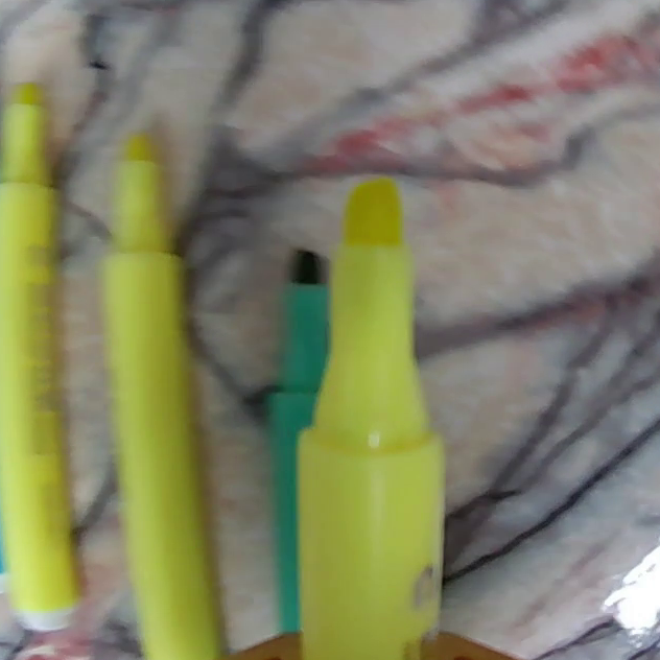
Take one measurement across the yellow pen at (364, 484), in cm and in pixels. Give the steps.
True size ≈ 1.4 cm
Edges: (300, 484), (443, 484)
Size in the image = 443 - 300 = 143 px
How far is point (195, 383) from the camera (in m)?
0.14
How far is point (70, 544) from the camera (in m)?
0.13
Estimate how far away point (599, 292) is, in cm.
12.9
